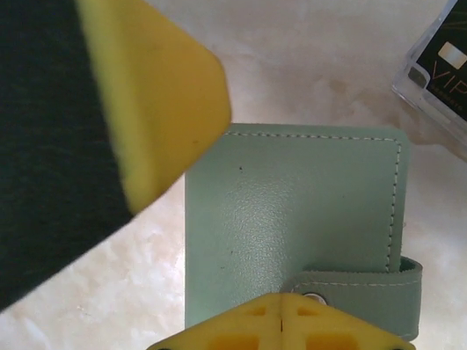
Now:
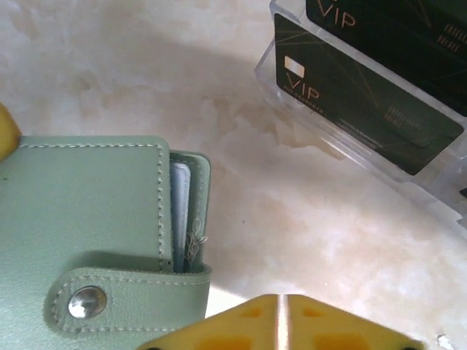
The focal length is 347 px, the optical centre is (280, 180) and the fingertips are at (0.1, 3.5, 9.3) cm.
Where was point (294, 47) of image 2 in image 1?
out of view
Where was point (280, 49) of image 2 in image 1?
[444, 34]
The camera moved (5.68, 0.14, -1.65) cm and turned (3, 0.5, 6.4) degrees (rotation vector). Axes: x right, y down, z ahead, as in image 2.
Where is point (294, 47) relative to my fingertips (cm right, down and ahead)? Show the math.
Same point in image 1: out of view, so can't triangulate
Estimated depth ≈ 14.7 cm
Right of the camera = (x - centre x) × depth / focal length = (294 - 280) × 14.7 / 347 = 0.6 cm
Down from the camera = (y - centre y) × depth / focal length = (47 - 180) × 14.7 / 347 = -5.6 cm
Offset = (right, down, depth) - fingertips = (0.6, -5.6, 14.7) - (0.1, 3.5, 9.3) = (0.5, -9.1, 5.4) cm
Between the fingers? no
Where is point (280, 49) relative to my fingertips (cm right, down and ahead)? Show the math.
Same point in image 1: (444, 34)
Lens distortion: small
Corrected for the turn = (444, 34) rotated by (-3, -0.5, -6.4) degrees = (421, 39)
Parallax in x = 421 - 280 = 141 px
Pixels from centre = 421 - 280 = 141 px
Depth = (focal length × move right - pixels from centre × move ahead) / parallax = (347 × 5.68 - 141 × (-1.65)) / 141 = (1970.96 - (-232.65)) / 141 = 2203.61 / 141 = 15.6 cm
Right of the camera = (x - centre x) × depth / focal length = (280 - 280) × 15.6 / 347 = 0.0 cm
Down from the camera = (y - centre y) × depth / focal length = (49 - 180) × 15.6 / 347 = -5.9 cm
Offset = (right, down, depth) - fingertips = (0.0, -5.9, 15.6) - (0.1, 3.5, 9.3) = (-0.1, -9.4, 6.3) cm
Between the fingers? no
